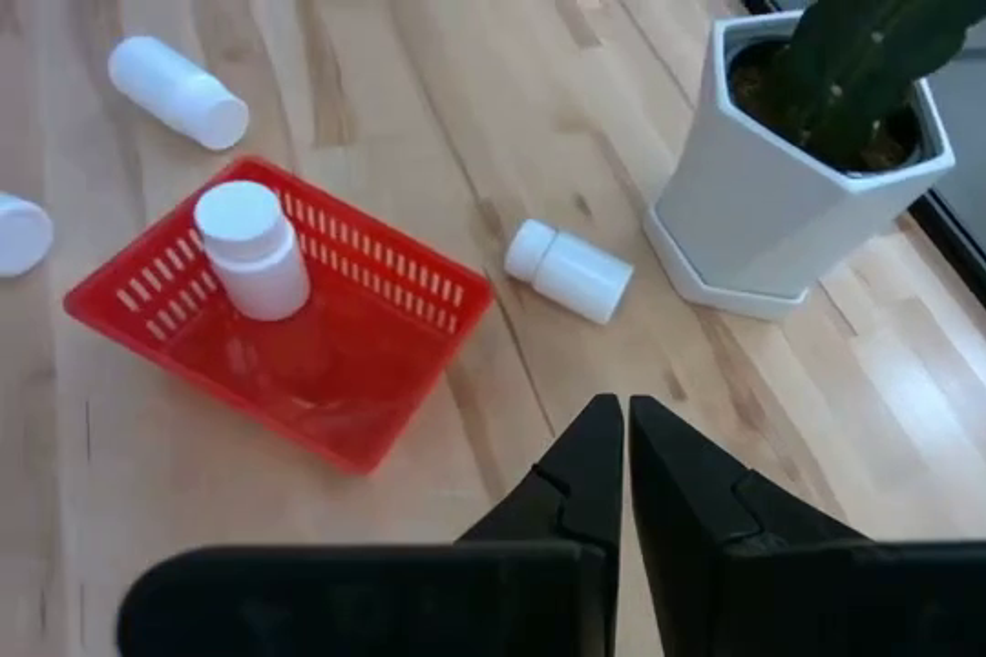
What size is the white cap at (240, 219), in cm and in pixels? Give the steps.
Real span ≈ 3.9 cm
Edges: (226, 184), (256, 260)
Span in the image = √((256 − 226)² + (260 − 184)²) = 82 px
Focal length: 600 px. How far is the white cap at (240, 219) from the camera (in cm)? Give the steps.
Distance = focal length × real span ÷ span in the image = 600 × 3.9 ÷ 82 = 28.5 cm
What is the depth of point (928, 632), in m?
0.037
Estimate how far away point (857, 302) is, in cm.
42.9
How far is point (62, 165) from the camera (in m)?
0.342
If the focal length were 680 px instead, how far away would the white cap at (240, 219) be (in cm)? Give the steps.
Distance = focal length × real span ÷ span in the image = 680 × 3.9 ÷ 82 = 32.3 cm
